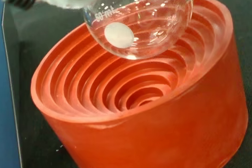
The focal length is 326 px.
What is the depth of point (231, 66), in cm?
12.6
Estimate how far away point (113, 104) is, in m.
0.17
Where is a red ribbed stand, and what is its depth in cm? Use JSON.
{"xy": [142, 132], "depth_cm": 11.8}
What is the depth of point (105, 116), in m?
0.12
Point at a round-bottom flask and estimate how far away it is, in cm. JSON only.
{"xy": [142, 17], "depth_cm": 14.1}
